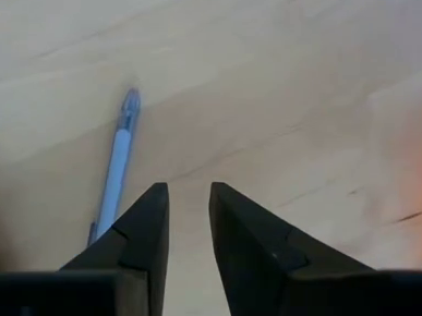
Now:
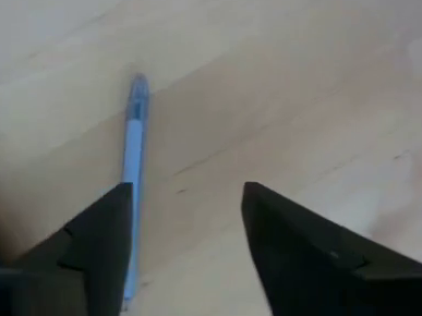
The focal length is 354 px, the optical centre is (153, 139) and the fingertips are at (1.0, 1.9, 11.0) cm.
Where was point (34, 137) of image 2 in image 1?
[25, 136]
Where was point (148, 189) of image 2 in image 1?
[128, 197]
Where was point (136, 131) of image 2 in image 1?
[124, 140]
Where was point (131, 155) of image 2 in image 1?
[116, 163]
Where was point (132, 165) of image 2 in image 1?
[116, 172]
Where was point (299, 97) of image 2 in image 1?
[270, 128]
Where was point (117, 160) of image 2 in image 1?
[102, 167]
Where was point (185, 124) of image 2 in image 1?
[169, 140]
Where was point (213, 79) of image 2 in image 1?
[198, 101]
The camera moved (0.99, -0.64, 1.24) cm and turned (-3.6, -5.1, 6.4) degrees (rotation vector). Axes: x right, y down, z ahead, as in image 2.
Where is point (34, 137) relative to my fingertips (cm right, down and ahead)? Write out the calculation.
Same point in image 1: (25, 136)
Lens distortion: small
Without the rotation = (25, 136) rotated by (3.6, 5.1, -6.4) degrees = (59, 126)
Shift in x = 59 - 34 = 25 px
Pixels from centre = 59 - 153 = -94 px
Depth = (focal length * move right - pixels from centre * move ahead) / shift = (354 * 0.99 - (-94) * 1.24) / 25 = (350.46 - (-116.56)) / 25 = 467.02 / 25 = 18.7 cm
Right of the camera = (x - centre x) * depth / focal length = (34 - 153) * 18.7 / 354 = -6.3 cm
Down from the camera = (y - centre y) * depth / focal length = (137 - 139) * 18.7 / 354 = -0.1 cm
Offset = (right, down, depth) - fingertips = (-6.3, -0.1, 18.7) - (1.0, 1.9, 11.0) = (-7.3, -2.0, 7.7) cm
Between the fingers? no
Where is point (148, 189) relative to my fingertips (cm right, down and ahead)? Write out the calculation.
Same point in image 1: (128, 197)
Lens distortion: small
Without the rotation = (128, 197) rotated by (3.6, 5.1, -6.4) degrees = (165, 175)
Shift in x = 165 - 148 = 17 px
Pixels from centre = 165 - 153 = 12 px
Depth = (focal length * move right - pixels from centre * move ahead) / shift = (354 * 0.99 - 12 * 1.24) / 17 = (350.46 - 14.88) / 17 = 335.58 / 17 = 19.7 cm
Right of the camera = (x - centre x) * depth / focal length = (148 - 153) * 19.7 / 354 = -0.3 cm
Down from the camera = (y - centre y) * depth / focal length = (189 - 139) * 19.7 / 354 = 2.8 cm
Offset = (right, down, depth) - fingertips = (-0.3, 2.8, 19.7) - (1.0, 1.9, 11.0) = (-1.3, 0.9, 8.7) cm
Between the fingers? no
